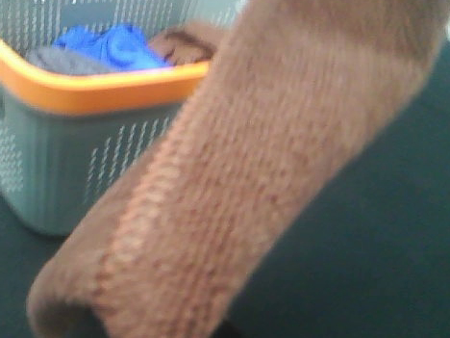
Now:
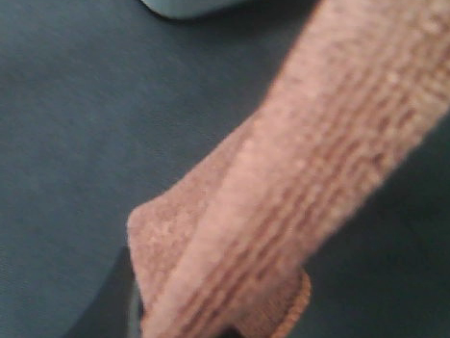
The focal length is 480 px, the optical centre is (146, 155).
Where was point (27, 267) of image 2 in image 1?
out of view
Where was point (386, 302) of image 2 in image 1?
out of view
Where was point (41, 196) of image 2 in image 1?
out of view
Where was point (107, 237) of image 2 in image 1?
out of view
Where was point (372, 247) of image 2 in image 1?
out of view
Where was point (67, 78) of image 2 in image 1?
out of view
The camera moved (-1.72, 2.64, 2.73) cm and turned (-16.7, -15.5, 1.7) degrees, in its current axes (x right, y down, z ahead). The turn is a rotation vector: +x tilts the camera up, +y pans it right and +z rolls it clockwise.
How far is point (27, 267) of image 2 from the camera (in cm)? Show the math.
Same point in image 1: out of view, so can't triangulate
Depth ≈ 31.3 cm
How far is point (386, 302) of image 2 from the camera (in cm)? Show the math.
Same point in image 1: out of view, so can't triangulate
Depth ≈ 30.6 cm
